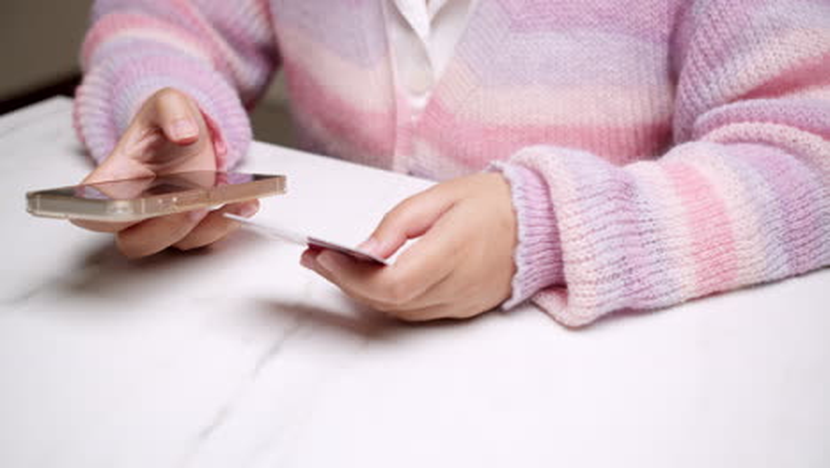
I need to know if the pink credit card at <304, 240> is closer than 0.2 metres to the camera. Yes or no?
no
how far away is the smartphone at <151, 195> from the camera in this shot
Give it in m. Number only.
0.481
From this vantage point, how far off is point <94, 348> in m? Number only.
0.502
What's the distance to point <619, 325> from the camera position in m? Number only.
0.518
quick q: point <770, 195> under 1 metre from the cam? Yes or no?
yes
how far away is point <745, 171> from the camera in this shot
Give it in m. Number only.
0.539
